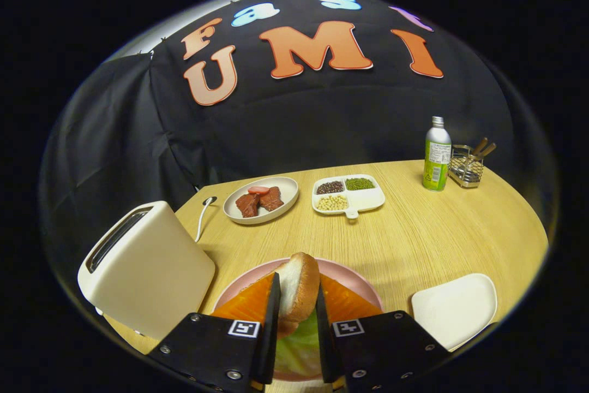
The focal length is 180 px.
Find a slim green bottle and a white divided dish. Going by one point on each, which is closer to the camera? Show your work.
Slim green bottle: at (438, 143), depth ≈ 27.5 cm
White divided dish: at (366, 200), depth ≈ 37.4 cm
Compare the depths: 27.5 < 37.4
Closer to the camera: slim green bottle
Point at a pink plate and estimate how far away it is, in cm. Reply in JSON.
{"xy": [342, 273], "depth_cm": 20.9}
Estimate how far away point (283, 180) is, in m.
0.522
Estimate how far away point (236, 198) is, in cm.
49.9
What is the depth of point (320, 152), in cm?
67.4
